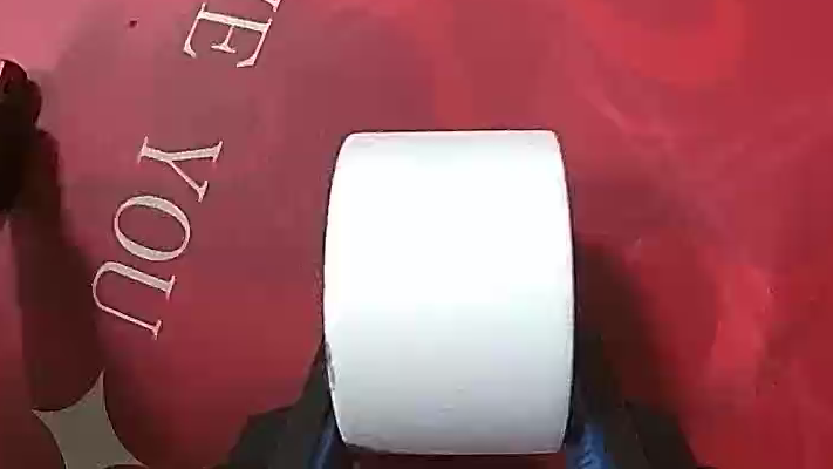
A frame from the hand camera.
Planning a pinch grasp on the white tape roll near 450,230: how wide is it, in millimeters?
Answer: 30 mm
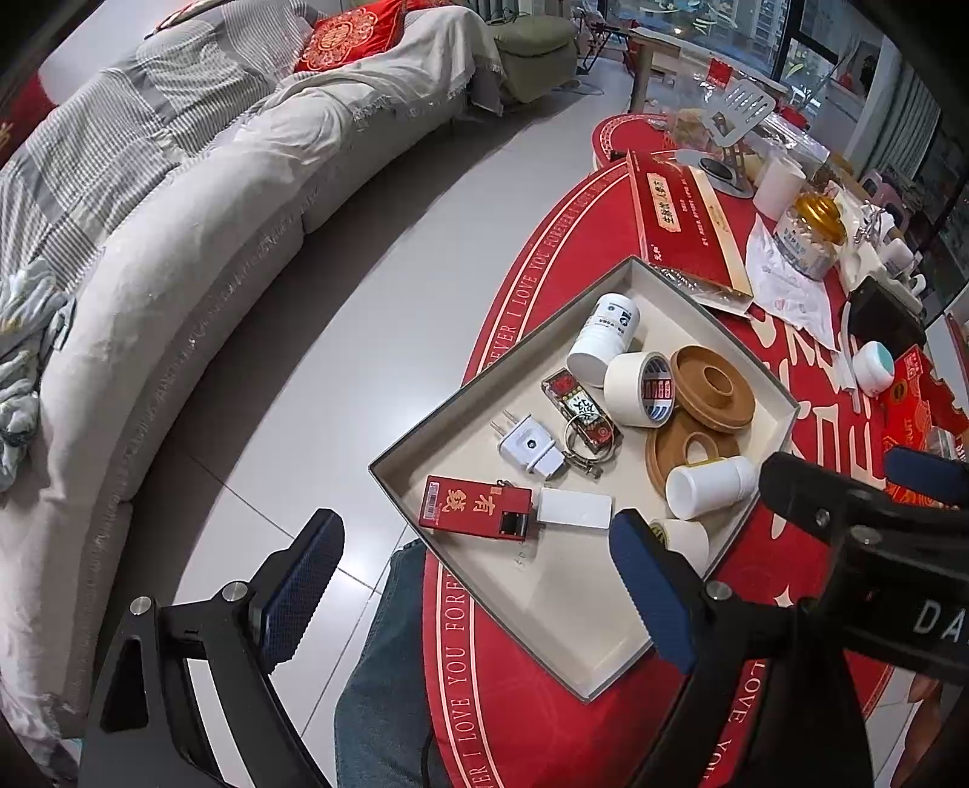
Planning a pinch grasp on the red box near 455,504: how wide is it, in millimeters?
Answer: 33 mm
